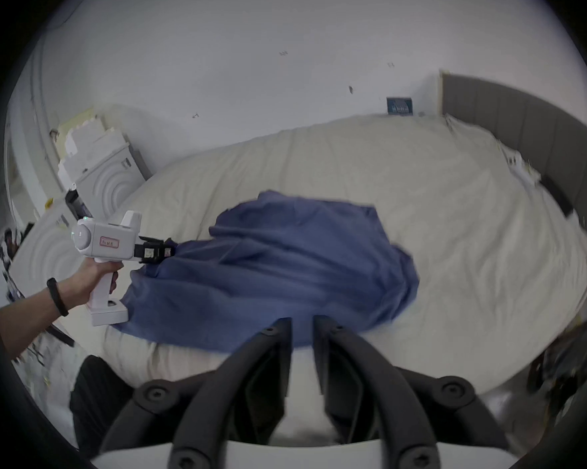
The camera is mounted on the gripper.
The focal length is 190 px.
What's the depth to the cream sheet located at (417, 187)? Give it in inches. Roughly is fine. Reply in plain English.
Answer: The cream sheet located at (417, 187) is at a depth of 14 inches.
What's the depth to pixel (398, 156)? Give it in inches. Roughly is fine. Reply in plain English.
Answer: Pixel (398, 156) is at a depth of 18 inches.
What's the depth to pixel (179, 201)? Give it in inches. Roughly is fine. Reply in plain English.
Answer: Pixel (179, 201) is at a depth of 22 inches.
What's the depth to pixel (357, 173)? Give it in inches. Roughly is fine. Reply in plain English.
Answer: Pixel (357, 173) is at a depth of 17 inches.
What's the depth to pixel (236, 190)? Give it in inches. Roughly is fine. Reply in plain English.
Answer: Pixel (236, 190) is at a depth of 19 inches.
What's the depth to pixel (311, 312)? Give it in inches. Roughly is fine. Reply in plain English.
Answer: Pixel (311, 312) is at a depth of 8 inches.
Which is further off, pixel (418, 204) or pixel (187, 143)? Reply in plain English.
Answer: In this photo, of pixel (418, 204) and pixel (187, 143), the more distant one is pixel (187, 143).
